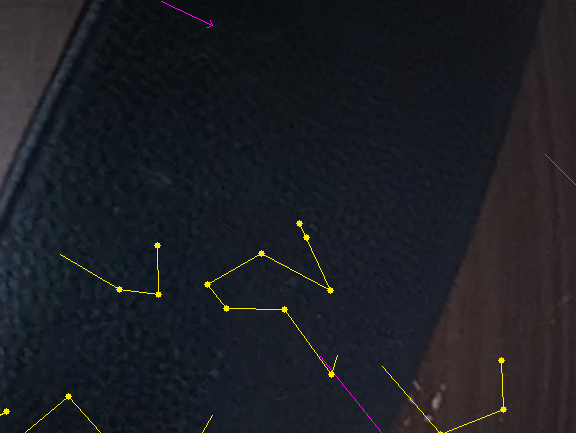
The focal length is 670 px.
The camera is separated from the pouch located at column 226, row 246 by 119 mm.
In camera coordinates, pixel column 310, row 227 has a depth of 128 mm.
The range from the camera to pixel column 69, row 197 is 106 mm.
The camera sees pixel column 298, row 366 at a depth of 129 mm.
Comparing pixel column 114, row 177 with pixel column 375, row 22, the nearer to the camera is pixel column 114, row 177.
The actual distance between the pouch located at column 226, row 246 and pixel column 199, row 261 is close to 6 mm.
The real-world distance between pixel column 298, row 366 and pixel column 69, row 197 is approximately 56 mm.
